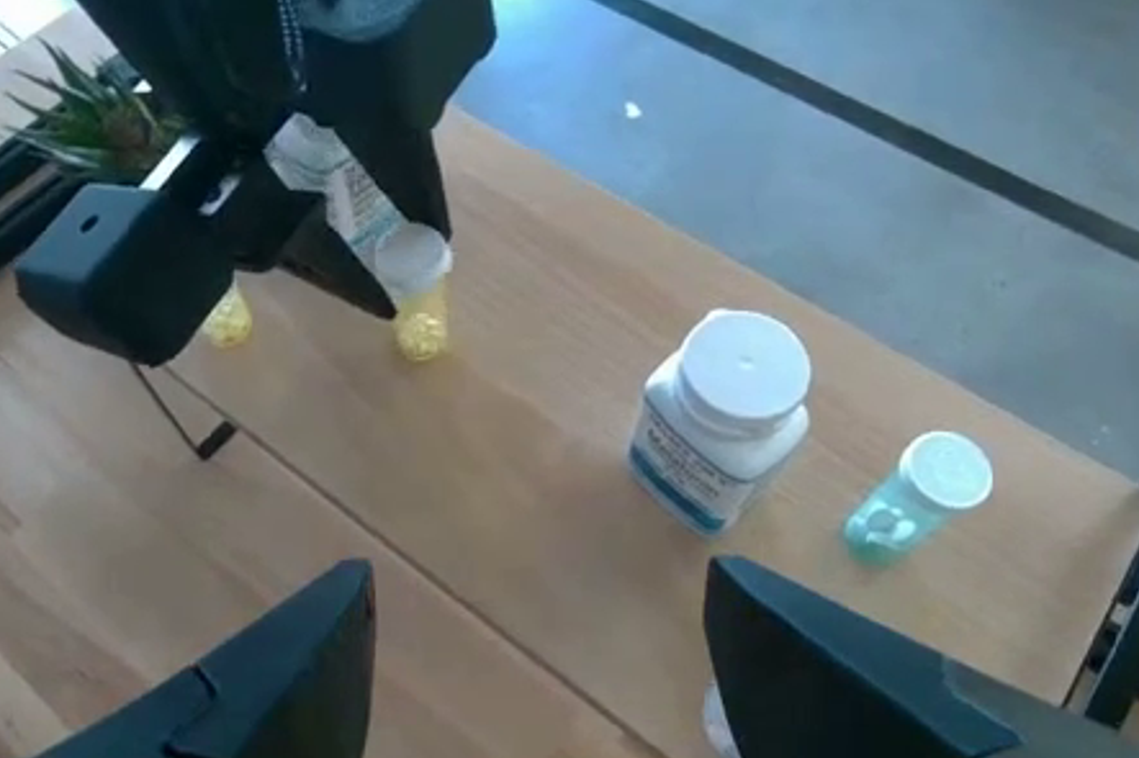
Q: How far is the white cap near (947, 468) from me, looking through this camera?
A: 10.2 inches
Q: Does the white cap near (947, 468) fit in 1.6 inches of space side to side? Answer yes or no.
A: yes
